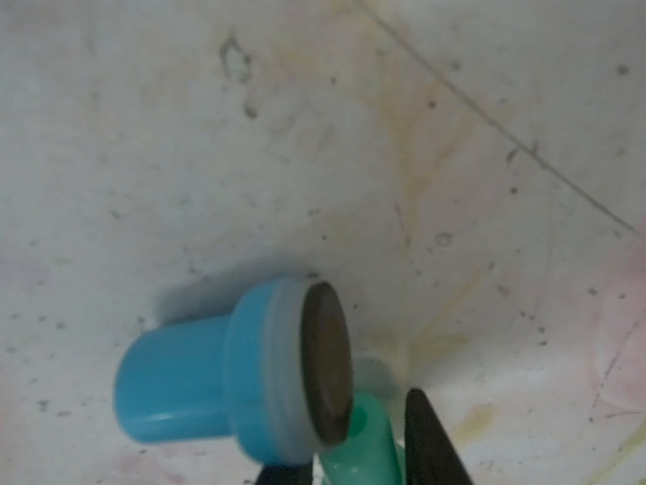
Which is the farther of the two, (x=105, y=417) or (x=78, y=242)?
(x=105, y=417)

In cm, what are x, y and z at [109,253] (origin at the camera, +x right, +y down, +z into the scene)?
(-3.5, 0.1, 6.8)

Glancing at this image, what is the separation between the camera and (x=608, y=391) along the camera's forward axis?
0.389 feet

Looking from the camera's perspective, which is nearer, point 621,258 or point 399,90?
point 399,90

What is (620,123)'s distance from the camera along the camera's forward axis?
6.1 cm

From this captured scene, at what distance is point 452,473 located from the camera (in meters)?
0.071

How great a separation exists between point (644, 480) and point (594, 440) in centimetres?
6.4

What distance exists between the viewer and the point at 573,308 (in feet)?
0.299

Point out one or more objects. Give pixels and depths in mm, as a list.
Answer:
- blue stamp (228, 382): 58 mm
- teal stamp (362, 471): 86 mm

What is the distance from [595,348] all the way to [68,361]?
12.6 cm

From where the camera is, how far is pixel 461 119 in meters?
0.058

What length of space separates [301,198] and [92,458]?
0.085 metres

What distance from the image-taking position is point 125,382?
6.9 centimetres

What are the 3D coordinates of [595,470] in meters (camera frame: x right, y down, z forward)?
(0.109, 0.084, 0.155)

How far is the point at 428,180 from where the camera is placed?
65 mm

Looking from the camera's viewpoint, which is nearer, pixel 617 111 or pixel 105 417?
pixel 617 111

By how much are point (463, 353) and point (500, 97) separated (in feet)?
0.203

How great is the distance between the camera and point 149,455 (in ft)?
0.349
